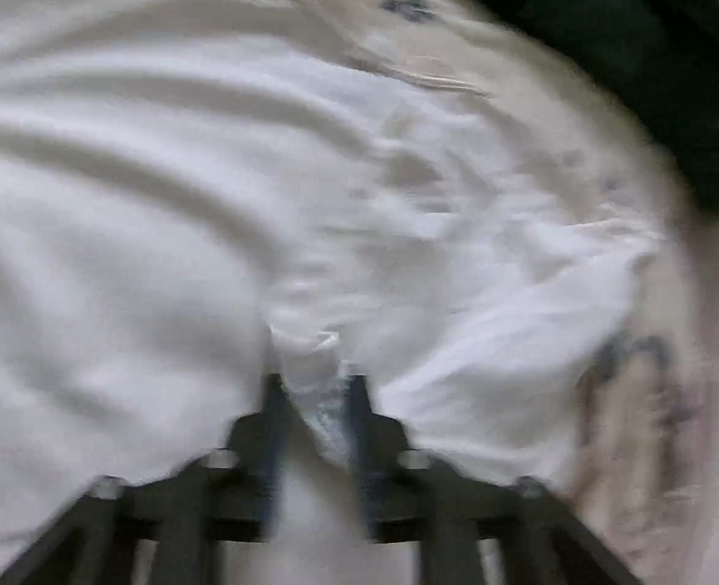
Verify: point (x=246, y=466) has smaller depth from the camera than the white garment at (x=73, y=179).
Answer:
Yes
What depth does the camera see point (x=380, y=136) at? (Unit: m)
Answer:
About 0.164 m.
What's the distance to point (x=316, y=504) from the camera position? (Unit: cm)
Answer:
It's roughly 10.7 cm from the lens.
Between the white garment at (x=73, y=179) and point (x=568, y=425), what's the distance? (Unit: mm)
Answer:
About 230 mm.
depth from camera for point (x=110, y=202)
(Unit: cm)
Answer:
Depth: 10.7 cm.
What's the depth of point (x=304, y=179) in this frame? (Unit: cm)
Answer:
Roughly 14.4 cm.
